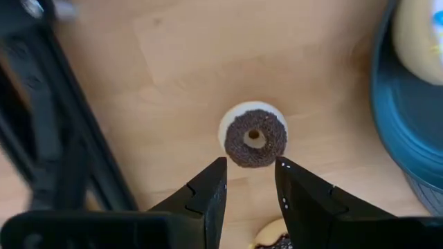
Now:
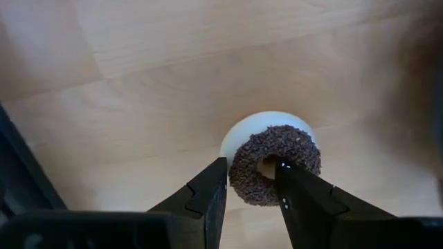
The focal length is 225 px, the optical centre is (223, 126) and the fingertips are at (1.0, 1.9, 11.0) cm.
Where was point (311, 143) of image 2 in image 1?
[277, 120]
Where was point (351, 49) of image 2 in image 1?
[318, 59]
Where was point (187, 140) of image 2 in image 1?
[205, 125]
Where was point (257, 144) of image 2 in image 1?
[239, 123]
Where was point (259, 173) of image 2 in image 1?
[245, 144]
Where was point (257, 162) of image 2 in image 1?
[242, 135]
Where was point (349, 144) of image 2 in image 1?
[318, 126]
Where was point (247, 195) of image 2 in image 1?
[238, 159]
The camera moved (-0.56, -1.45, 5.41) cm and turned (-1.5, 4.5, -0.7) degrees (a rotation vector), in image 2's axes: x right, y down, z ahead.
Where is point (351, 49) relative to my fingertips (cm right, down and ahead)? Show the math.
Same point in image 1: (318, 59)
Lens distortion: small
Corrected for the turn = (318, 59) rotated by (1.5, -4.5, 0.7) degrees = (299, 56)
Parallax in x = 299 - 351 = -52 px
Pixels from centre = 299 - 223 = 76 px
Depth = (focal length · move right - pixels from centre · move ahead) / parallax = (225 · (-0.56) - 76 · 5.41) / (-52) = (-126 - 411.16) / (-52) = -537.16 / (-52) = 10.3 cm
Right of the camera = (x - centre x) · depth / focal length = (351 - 223) · 10.3 / 225 = 5.9 cm
Down from the camera = (y - centre y) · depth / focal length = (49 - 126) · 10.3 / 225 = -3.5 cm
Offset = (right, down, depth) - fingertips = (5.9, -3.5, 10.3) - (1.0, 1.9, 11.0) = (4.9, -5.4, -0.7) cm
Is that point where the fingertips would close? no
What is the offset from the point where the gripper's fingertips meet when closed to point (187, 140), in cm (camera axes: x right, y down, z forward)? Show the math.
Same point in image 1: (205, 125)
Lens distortion: small
Corrected for the turn = (205, 125) rotated by (1.5, -4.5, 0.7) degrees = (187, 119)
Parallax in y = 119 - 140 = -21 px
Pixels from centre = 119 - 126 = -7 px
Depth = (focal length · move down - pixels from centre · move ahead) / parallax = (225 · (-1.45) - (-7) · 5.41) / (-21) = (-326.25 - (-37.87)) / (-21) = -288.38 / (-21) = 13.7 cm
Right of the camera = (x - centre x) · depth / focal length = (187 - 223) · 13.7 / 225 = -2.2 cm
Down from the camera = (y - centre y) · depth / focal length = (140 - 126) · 13.7 / 225 = 0.9 cm
Offset = (right, down, depth) - fingertips = (-2.2, 0.9, 13.7) - (1.0, 1.9, 11.0) = (-3.2, -1.0, 2.7) cm
Is that point where the fingertips would close? no
